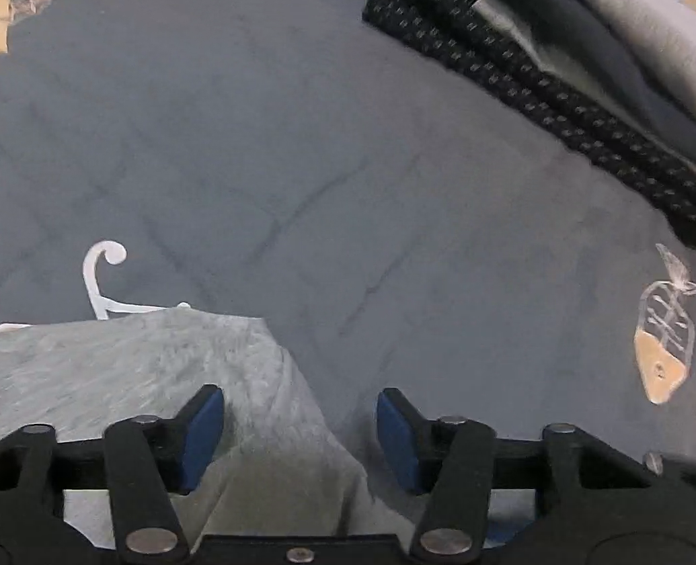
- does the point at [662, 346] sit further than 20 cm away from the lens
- Yep.
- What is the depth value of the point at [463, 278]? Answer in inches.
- ~10.3 in.
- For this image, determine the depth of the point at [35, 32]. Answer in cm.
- ~32.0 cm.
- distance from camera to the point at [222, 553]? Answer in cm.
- ~5.6 cm.
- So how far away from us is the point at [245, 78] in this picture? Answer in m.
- ~0.320 m.
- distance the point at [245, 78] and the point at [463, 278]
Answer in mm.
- ~198 mm.
